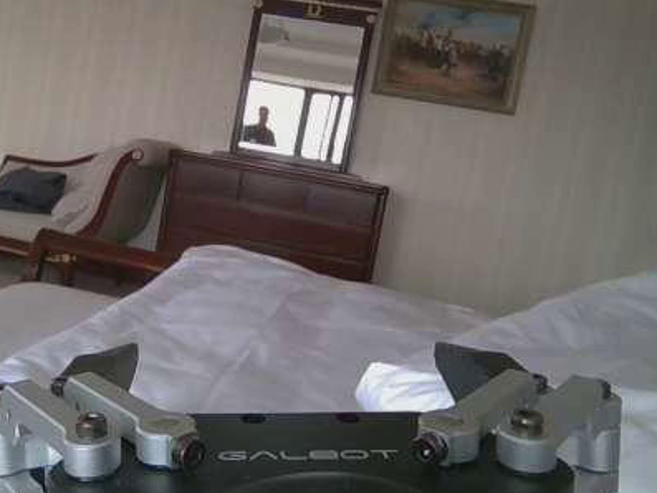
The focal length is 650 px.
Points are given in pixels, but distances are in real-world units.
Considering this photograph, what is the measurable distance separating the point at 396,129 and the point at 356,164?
29.8cm

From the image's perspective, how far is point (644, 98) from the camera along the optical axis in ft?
12.076

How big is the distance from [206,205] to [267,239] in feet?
1.198

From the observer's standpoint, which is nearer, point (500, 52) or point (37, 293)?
point (37, 293)

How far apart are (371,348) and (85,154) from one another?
3.147 m

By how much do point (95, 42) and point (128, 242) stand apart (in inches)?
49.65

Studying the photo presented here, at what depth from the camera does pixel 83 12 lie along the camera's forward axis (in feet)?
12.261

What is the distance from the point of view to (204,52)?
3.741 metres

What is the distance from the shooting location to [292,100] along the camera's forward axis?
146.38 inches

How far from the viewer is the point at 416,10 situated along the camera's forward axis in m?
3.660

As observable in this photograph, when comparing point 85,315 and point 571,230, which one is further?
point 571,230

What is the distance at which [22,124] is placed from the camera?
383.0 centimetres

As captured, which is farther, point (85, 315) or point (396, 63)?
point (396, 63)

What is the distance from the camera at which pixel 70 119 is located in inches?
150.31

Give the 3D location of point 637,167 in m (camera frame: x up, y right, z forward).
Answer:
(0.434, 1.666, 3.725)

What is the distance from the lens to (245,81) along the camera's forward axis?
369.3 centimetres

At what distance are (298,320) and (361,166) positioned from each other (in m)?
2.585

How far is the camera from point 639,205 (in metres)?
3.747

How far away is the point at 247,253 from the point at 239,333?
77.7cm

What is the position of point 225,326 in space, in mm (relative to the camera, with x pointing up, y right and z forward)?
(-139, -180, 1130)

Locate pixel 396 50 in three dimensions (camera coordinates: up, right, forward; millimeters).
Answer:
(1111, 376, 3693)
